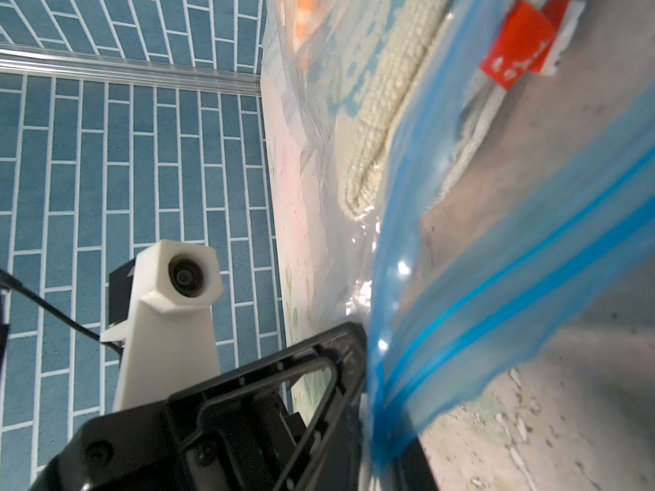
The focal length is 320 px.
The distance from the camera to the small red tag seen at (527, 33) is 7.7 centimetres.
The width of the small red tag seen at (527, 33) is 1.1 centimetres.
